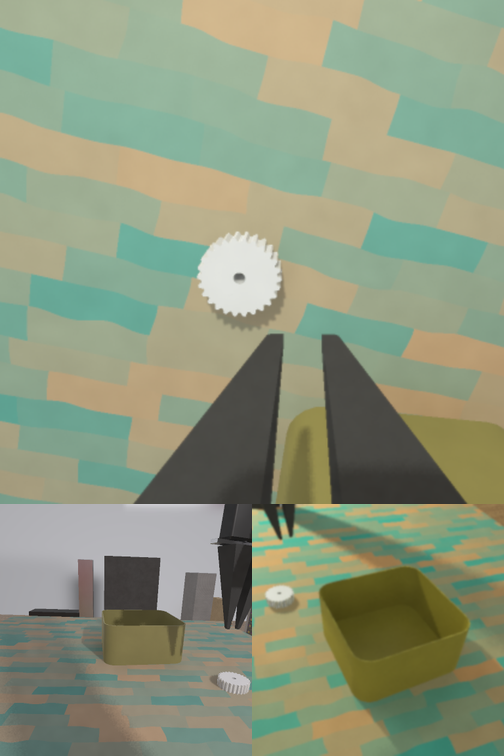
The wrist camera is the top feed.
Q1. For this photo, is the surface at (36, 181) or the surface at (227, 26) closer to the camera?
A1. surface at (227, 26)

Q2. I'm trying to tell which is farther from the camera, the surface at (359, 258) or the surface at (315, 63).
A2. surface at (359, 258)

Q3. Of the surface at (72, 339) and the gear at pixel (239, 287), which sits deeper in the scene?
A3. surface at (72, 339)

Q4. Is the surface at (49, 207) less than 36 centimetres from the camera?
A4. yes

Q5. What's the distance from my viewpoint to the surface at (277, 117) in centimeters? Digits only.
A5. 22.0

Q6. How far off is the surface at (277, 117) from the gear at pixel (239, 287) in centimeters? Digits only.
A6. 10.9

